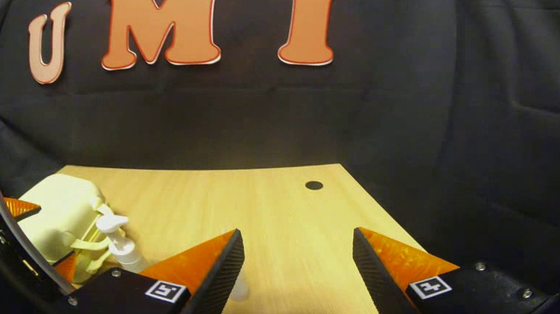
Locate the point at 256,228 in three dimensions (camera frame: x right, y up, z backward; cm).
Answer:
(-5.4, -18.6, -51.0)

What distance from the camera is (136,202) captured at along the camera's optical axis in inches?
21.92

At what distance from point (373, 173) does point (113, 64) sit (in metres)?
0.967

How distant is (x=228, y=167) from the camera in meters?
0.762

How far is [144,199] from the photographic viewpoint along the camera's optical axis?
0.573m

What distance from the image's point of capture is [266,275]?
14.97 inches

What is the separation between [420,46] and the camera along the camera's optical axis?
23.42 inches

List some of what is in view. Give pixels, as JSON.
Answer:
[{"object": "suitcase", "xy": [60, 215]}]

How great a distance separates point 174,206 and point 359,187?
0.530 m

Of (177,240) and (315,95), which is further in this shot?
(315,95)

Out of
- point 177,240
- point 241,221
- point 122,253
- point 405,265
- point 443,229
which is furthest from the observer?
point 443,229

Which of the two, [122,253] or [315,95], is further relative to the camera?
[315,95]

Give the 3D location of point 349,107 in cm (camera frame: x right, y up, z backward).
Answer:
(22.8, 18.2, -72.7)

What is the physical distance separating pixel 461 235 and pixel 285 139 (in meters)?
0.809

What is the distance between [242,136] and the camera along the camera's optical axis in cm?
71.1

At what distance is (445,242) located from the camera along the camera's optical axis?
0.730 metres

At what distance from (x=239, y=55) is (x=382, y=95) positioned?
483 mm

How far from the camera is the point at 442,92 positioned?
2.081 ft
